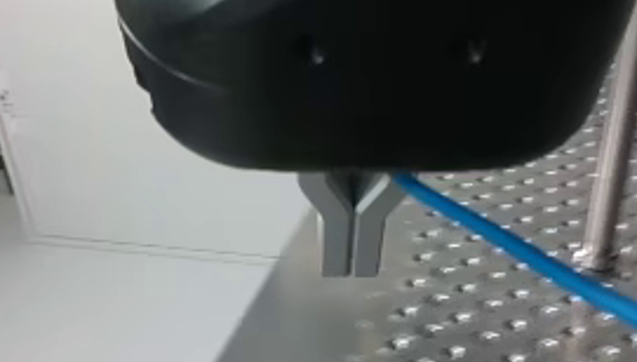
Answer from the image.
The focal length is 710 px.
Which is further off, the spot at (184, 240) or the spot at (205, 346)? spot at (184, 240)
Estimate the camera's range to the spot at (1, 236). [m] Digits only. 1.74
ok so the spot at (210, 252) and the spot at (370, 346), which one is further away from the camera in this shot spot at (210, 252)
